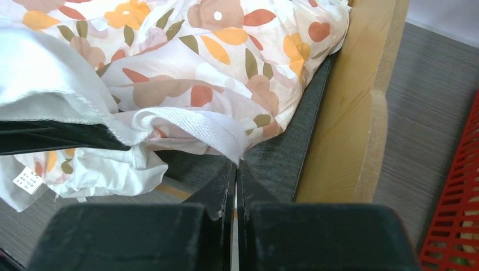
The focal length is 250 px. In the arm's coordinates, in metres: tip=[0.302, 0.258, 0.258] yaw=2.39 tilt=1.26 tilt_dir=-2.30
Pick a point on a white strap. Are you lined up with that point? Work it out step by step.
White strap: pixel (213, 127)
Spot straight below the gripper: (235, 163)
Error right in the picture ≈ -0.010 m
Error up in the picture ≈ 0.011 m
Picture right, in the arm's axes = (cos(yaw), sin(yaw)) = (cos(2.39), sin(2.39)) = (-0.731, 0.683)
Picture up, in the arm's axes = (-sin(yaw), cos(yaw)) = (-0.683, -0.731)
Move = error right × picture right + error up × picture up = -0.010 × (-0.731, 0.683) + 0.011 × (-0.683, -0.731) = (0.000, -0.015) m
New position = tip + move = (0.302, 0.258) + (0.000, -0.015) = (0.302, 0.243) m
Distance to move = √(0.000² + (-0.015)²) = 0.015 m
Lined up (within 0.02 m)? 0.015 < 0.02, so yes
